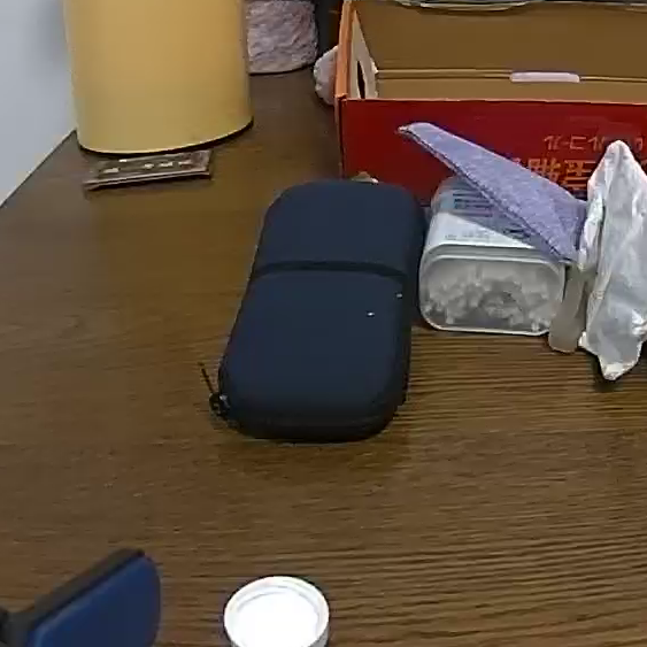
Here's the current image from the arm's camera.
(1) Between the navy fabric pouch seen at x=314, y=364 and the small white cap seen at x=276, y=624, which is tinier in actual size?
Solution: small white cap
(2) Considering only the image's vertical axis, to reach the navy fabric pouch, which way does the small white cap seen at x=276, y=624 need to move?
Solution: up
